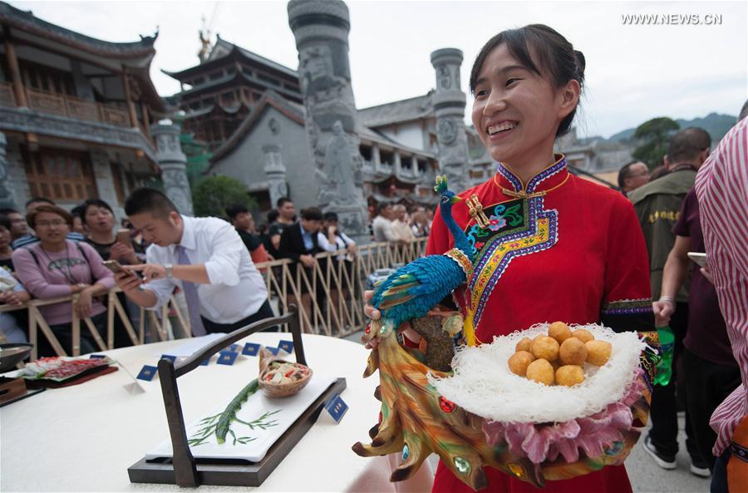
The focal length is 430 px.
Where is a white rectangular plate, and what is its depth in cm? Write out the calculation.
Pixel: (250, 415)
Opposite edges: (149, 460), (335, 378)
Apparent size = sqrt((335 - 149)**2 + (460 - 378)**2) = 203 px
True size ~ 39.8 cm
Distance from the camera = focal length * true size / apparent size = 430 * 39.8 / 203 = 84.3 cm
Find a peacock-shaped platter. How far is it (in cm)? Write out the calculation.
Pixel: (497, 381)
Opposite edges: (365, 333), (639, 433)
Apparent size = sqrt((639 - 365)**2 + (433 - 333)**2) = 292 px
True size ~ 38.7 cm
Distance from the camera = focal length * true size / apparent size = 430 * 38.7 / 292 = 57.0 cm
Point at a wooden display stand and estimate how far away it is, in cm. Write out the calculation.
Pixel: (223, 467)
Opposite edges: (132, 482), (303, 354)
Apparent size = sqrt((303 - 132)**2 + (482 - 354)**2) = 214 px
True size ~ 37.3 cm
Distance from the camera = focal length * true size / apparent size = 430 * 37.3 / 214 = 74.9 cm
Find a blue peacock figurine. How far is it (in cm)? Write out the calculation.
Pixel: (412, 371)
Opposite edges: (437, 179), (460, 478)
Apparent size = sqrt((460 - 437)**2 + (478 - 179)**2) = 300 px
True size ~ 43.1 cm
Distance from the camera = focal length * true size / apparent size = 430 * 43.1 / 300 = 61.8 cm
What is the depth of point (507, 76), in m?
0.738
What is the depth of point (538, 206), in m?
0.804
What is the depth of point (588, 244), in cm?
75.1
